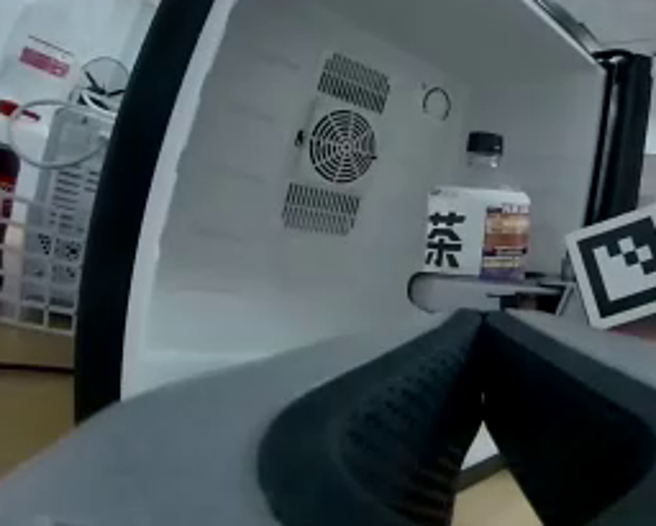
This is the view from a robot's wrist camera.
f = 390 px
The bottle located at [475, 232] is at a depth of 26.7 cm.
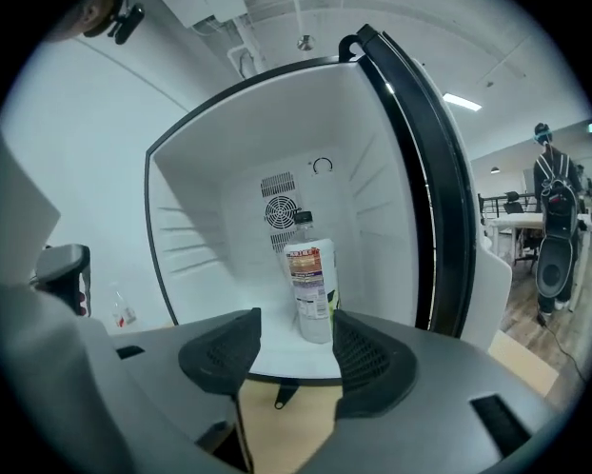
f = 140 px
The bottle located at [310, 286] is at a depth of 20.9 cm.
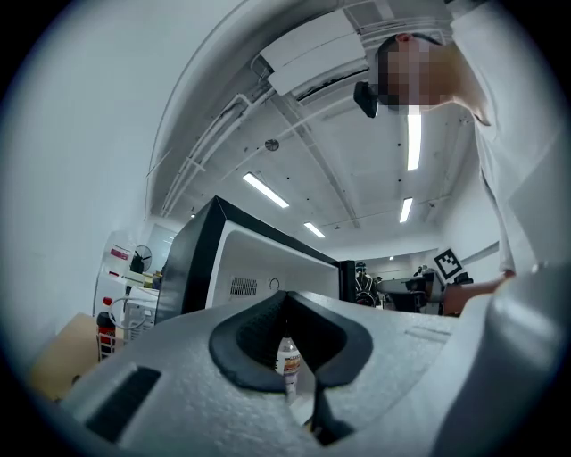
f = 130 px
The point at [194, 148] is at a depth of 167.4 cm.
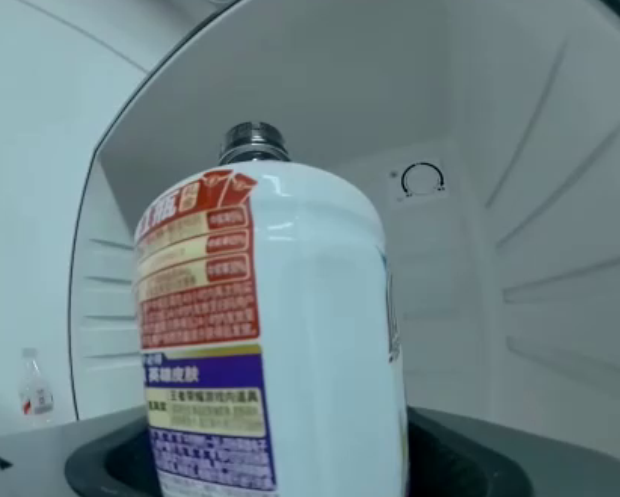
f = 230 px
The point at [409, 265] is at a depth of 23.6 cm.
